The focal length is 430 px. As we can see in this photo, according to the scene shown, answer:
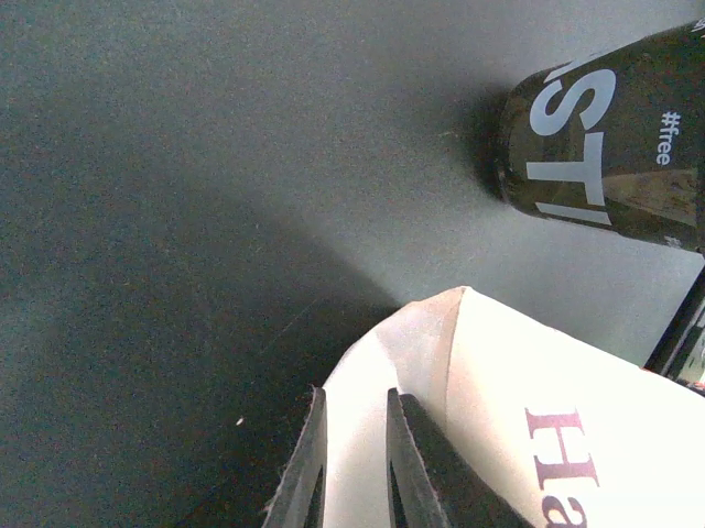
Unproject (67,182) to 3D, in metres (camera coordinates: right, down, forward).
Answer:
(-0.068, -0.020, 0.102)

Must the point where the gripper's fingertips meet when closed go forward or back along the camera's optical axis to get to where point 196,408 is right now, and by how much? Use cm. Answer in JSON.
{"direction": "forward", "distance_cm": 3.6}

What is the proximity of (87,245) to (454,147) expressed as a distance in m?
0.139

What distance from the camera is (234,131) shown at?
0.405 feet

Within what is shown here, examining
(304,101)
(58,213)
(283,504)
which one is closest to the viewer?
(283,504)

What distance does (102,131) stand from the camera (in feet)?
0.341

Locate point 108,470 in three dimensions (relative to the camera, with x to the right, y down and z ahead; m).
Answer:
(-0.069, 0.057, 0.119)

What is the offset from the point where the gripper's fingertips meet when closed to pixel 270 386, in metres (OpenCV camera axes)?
(-0.029, 0.008, 0.051)

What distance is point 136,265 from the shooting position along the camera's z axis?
114 millimetres

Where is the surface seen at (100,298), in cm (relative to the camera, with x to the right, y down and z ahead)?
(-6.5, 0.8, 11.0)

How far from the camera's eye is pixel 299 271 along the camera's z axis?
146 mm

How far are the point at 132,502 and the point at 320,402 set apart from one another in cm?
8.1

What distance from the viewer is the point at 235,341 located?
136 millimetres

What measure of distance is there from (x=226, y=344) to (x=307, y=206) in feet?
0.169

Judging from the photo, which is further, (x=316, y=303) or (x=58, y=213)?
(x=316, y=303)

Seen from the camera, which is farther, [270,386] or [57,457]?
[270,386]

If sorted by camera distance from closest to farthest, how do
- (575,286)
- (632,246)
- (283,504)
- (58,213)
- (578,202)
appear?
1. (283,504)
2. (58,213)
3. (578,202)
4. (575,286)
5. (632,246)

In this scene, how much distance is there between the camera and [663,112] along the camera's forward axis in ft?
0.411

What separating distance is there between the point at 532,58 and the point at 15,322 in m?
0.223

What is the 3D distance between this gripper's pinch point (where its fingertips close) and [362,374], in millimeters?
13

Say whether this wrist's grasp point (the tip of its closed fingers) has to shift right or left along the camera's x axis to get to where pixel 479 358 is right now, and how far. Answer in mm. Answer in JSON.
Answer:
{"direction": "right", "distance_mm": 25}

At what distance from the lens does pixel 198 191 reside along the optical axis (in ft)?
0.396

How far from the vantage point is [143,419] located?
0.123m

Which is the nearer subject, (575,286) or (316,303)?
(316,303)

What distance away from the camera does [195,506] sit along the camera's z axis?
138 millimetres

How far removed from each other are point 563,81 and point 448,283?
0.298 feet

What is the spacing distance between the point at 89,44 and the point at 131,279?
0.057m
